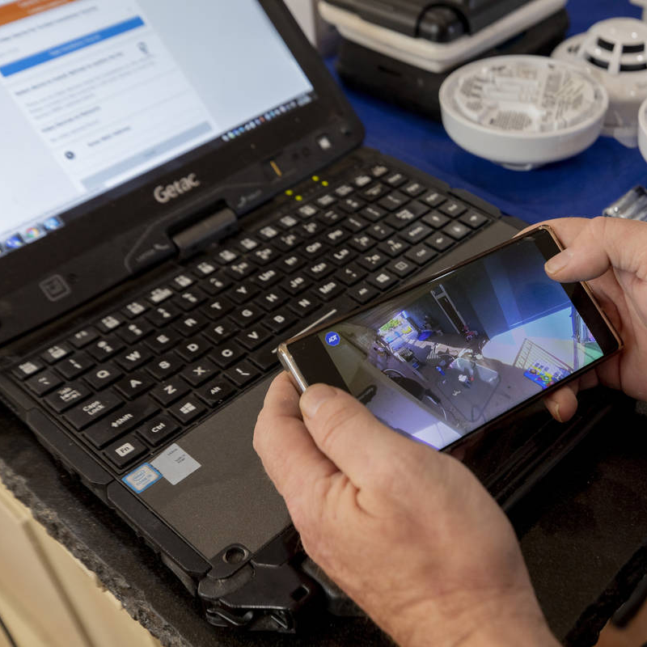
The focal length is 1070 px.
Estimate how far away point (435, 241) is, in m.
0.581
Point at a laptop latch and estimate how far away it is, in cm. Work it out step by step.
Pixel: (205, 233)
Edge pixels: (177, 248), (234, 215)
Apparent size = √((234 − 177)² + (248 − 215)²) = 66 px
Actual size ≈ 3.6 cm
Distance from the camera = focal length × actual size / apparent size = 1070 × 3.6 / 66 = 58.4 cm
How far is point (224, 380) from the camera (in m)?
0.504
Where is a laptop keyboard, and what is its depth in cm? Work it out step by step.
Pixel: (238, 309)
Edge pixels: (59, 417), (439, 192)
Apparent size = √((439 − 59)² + (417 − 192)²) = 442 px
Actual size ≈ 22.2 cm
Distance from the camera = focal length × actual size / apparent size = 1070 × 22.2 / 442 = 53.7 cm
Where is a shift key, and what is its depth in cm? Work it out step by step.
Pixel: (120, 422)
Edge pixels: (87, 439), (153, 403)
Apparent size = √((153 − 87)² + (439 − 403)²) = 75 px
Actual size ≈ 3.4 cm
Distance from the camera = focal length × actual size / apparent size = 1070 × 3.4 / 75 = 48.5 cm
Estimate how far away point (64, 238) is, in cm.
53.4
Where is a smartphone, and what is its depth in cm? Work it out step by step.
Pixel: (462, 342)
Edge pixels: (296, 383), (602, 310)
Apparent size = √((602 − 296)² + (383 − 310)²) = 315 px
Actual size ≈ 14.2 cm
Distance from the camera = focal length × actual size / apparent size = 1070 × 14.2 / 315 = 48.2 cm
